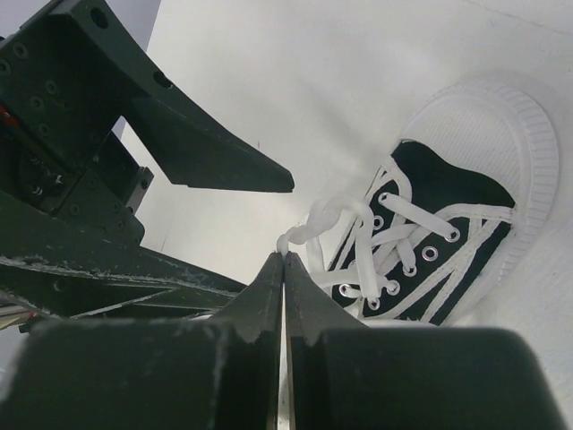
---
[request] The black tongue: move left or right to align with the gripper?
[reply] left
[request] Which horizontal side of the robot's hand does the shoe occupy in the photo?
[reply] right
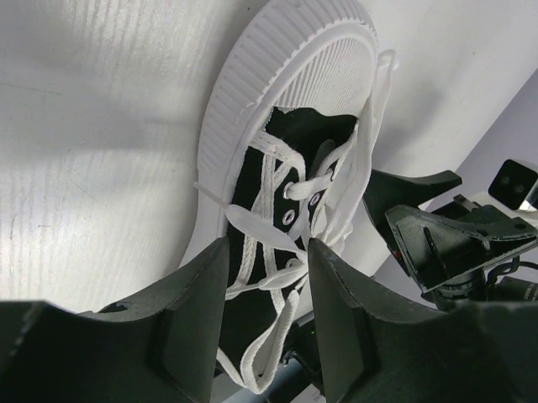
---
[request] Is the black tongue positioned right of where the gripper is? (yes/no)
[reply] yes
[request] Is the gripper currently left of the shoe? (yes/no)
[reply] yes
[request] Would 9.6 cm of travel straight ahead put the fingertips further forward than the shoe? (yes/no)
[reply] yes
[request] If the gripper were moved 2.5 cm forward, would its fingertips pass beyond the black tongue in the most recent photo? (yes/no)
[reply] no
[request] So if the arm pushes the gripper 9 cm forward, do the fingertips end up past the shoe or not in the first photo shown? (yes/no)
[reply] yes
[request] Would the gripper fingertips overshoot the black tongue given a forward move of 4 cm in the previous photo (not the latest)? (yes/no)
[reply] no
